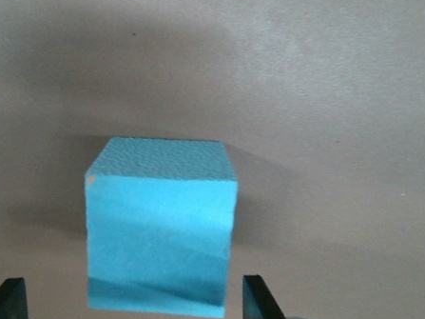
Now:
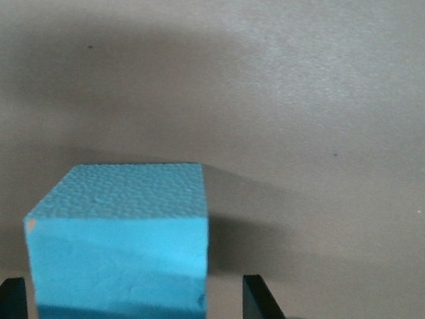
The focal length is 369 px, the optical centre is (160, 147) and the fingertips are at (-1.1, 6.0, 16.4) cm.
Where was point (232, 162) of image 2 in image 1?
[248, 143]
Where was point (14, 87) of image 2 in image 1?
[62, 65]
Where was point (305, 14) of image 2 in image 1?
[322, 19]
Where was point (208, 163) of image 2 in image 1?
[228, 142]
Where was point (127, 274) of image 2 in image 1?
[166, 225]
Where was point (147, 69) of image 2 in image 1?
[182, 58]
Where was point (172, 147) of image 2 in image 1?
[196, 127]
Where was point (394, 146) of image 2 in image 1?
[387, 137]
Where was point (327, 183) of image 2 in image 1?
[328, 165]
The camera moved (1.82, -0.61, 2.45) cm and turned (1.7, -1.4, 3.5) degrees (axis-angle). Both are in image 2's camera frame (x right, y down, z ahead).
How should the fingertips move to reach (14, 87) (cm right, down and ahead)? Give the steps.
Same point in image 1: (62, 65)
Lens distortion: small
Corrected for the turn = (62, 65) rotated by (-1.7, 1.4, -3.5) degrees = (68, 83)
Shift in x = 68 − 14 = 54 px
Pixels from centre = 68 − 160 = -92 px
Depth = (focal length × move right − pixels from centre × move ahead) / shift = (369 × 1.82 − (-92) × 2.45) / 54 = (671.58 − (-225.4)) / 54 = 896.98 / 54 = 16.6 cm
Right of the camera = (x − centre x) × depth / focal length = (14 − 160) × 16.6 / 369 = -6.6 cm
Down from the camera = (y − centre y) × depth / focal length = (87 − 147) × 16.6 / 369 = -2.7 cm
From the fingertips = (right, down, depth) − fingertips = (-6.6, -2.7, 16.6) − (-1.1, 6.0, 16.4) = (-5.5, -8.7, 0.2) cm
If I closed now, would that point be between the fingertips? no
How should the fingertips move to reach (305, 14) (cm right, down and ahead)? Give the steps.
Same point in image 1: (322, 19)
Lens distortion: small
Corrected for the turn = (322, 19) rotated by (-1.7, 1.4, -3.5) degrees = (323, 20)
Shift in x = 323 − 305 = 18 px
Pixels from centre = 323 − 160 = 163 px
Depth = (focal length × move right − pixels from centre × move ahead) / shift = (369 × 1.82 − 163 × 2.45) / 18 = (671.58 − 399.35) / 18 = 272.23 / 18 = 15.1 cm
Right of the camera = (x − centre x) × depth / focal length = (305 − 160) × 15.1 / 369 = 5.9 cm
Down from the camera = (y − centre y) × depth / focal length = (14 − 147) × 15.1 / 369 = -5.4 cm
From the fingertips = (right, down, depth) − fingertips = (5.9, -5.4, 15.1) − (-1.1, 6.0, 16.4) = (7.0, -11.4, -1.3) cm
If I closed now, would that point be between the fingertips? no
